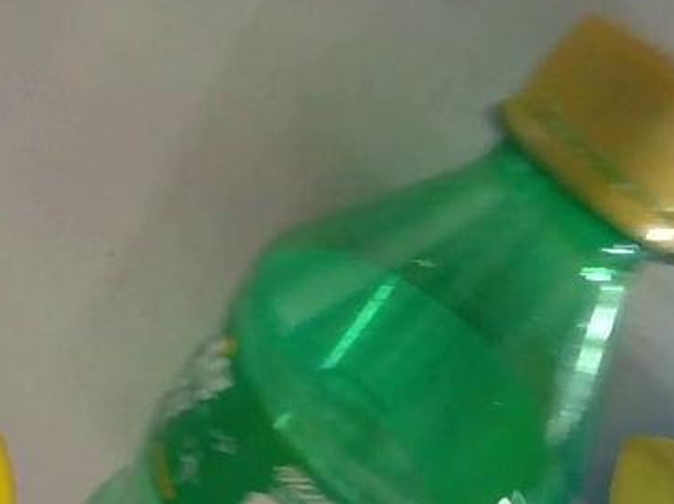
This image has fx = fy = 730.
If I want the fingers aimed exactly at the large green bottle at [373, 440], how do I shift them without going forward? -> Go 0.8 centimetres right and 0.3 centimetres up.
